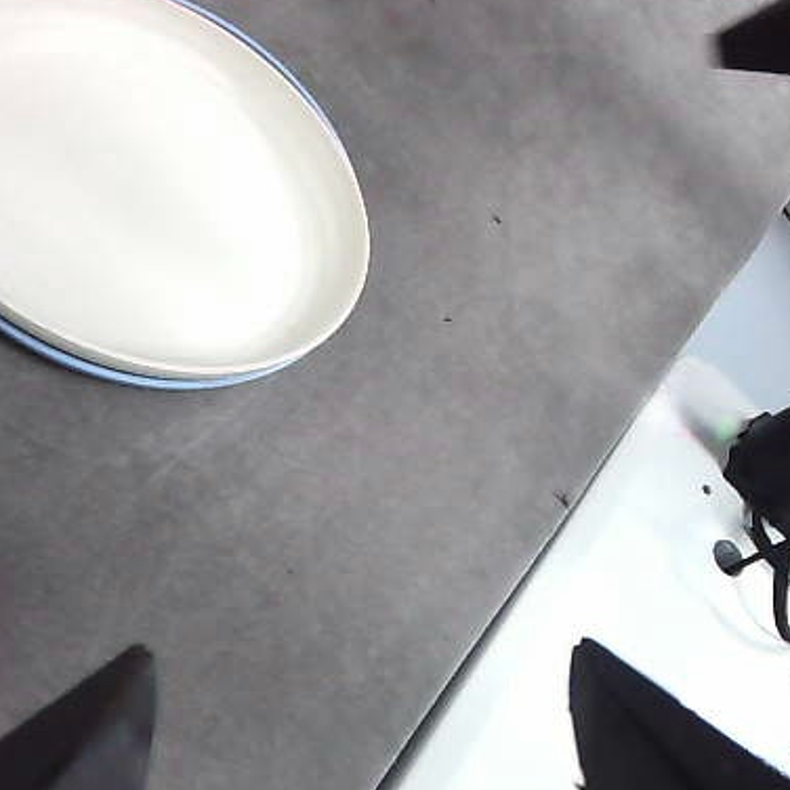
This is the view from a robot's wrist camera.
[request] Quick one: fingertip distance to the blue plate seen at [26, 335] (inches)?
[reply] Approx. 11.1 inches.
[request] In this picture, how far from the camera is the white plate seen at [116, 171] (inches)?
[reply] Approx. 16.5 inches.
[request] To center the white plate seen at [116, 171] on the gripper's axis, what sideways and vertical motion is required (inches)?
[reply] Left: 4.3 inches, up: 1.4 inches.
